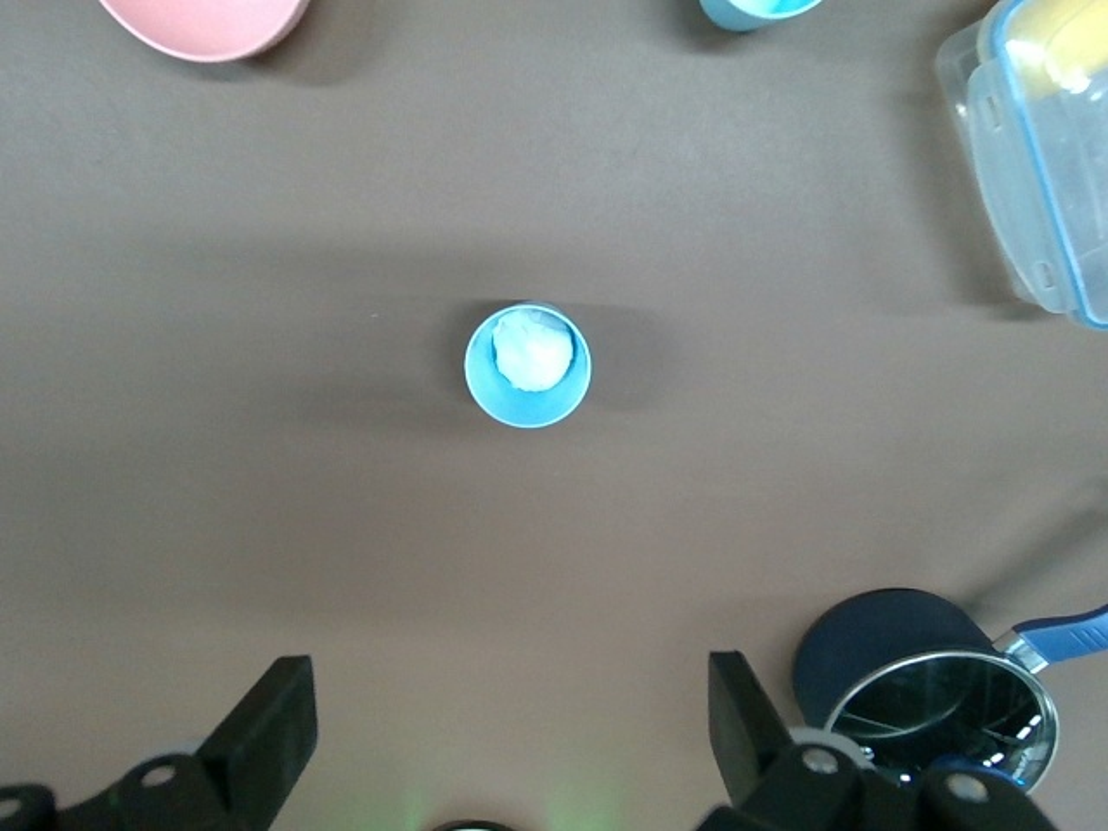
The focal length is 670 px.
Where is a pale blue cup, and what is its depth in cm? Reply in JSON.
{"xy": [516, 407], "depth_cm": 46.5}
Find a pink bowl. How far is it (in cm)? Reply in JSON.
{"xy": [194, 30], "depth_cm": 40.2}
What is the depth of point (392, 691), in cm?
58.9
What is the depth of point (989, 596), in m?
0.54
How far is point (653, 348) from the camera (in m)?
0.48
